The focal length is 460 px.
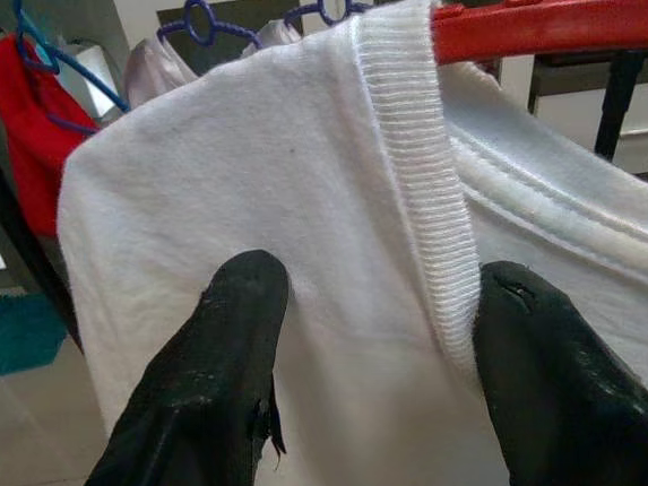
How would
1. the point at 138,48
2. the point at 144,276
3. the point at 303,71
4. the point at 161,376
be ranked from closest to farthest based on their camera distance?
the point at 161,376 → the point at 303,71 → the point at 144,276 → the point at 138,48

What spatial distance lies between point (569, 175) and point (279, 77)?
0.064m

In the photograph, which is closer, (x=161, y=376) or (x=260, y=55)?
(x=161, y=376)

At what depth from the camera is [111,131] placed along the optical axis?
0.113m

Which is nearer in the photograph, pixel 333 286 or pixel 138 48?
pixel 333 286

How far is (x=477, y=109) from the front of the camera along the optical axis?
95 mm

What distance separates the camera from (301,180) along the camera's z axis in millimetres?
96

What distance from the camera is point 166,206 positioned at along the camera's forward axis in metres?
0.114

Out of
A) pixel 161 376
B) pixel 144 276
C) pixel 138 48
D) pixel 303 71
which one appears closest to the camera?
pixel 161 376

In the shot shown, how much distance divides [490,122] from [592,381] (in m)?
0.057

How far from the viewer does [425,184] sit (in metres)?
0.084

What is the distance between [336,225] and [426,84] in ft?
0.109

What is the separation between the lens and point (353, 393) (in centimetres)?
11.5

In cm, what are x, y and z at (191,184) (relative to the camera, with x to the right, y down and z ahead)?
(-3.1, -1.4, 10.9)

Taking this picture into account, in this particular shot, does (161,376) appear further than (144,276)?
No

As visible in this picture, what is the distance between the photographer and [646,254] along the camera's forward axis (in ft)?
0.311

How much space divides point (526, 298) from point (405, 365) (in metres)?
0.037

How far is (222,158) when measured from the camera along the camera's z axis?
0.337 ft

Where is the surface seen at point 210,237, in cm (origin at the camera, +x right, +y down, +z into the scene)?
(-2.7, -0.1, 11.3)

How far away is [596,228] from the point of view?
9.6 centimetres

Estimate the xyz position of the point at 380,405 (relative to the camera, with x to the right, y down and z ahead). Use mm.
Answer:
(14, 40, 114)

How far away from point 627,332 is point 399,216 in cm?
5.9

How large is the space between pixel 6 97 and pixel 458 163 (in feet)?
1.661
